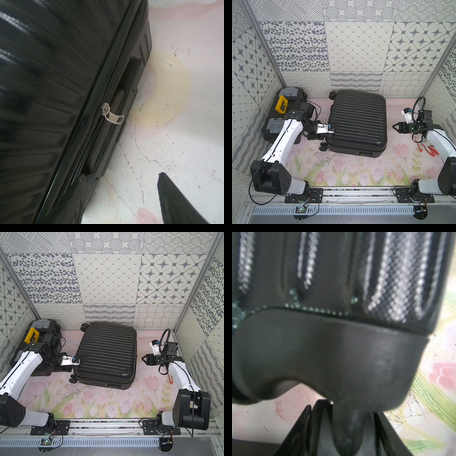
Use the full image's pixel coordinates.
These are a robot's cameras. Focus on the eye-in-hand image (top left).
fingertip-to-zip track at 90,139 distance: 6.3 centimeters
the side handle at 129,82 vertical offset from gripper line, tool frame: 4.0 centimeters up
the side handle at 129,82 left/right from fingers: 1.2 centimeters to the right
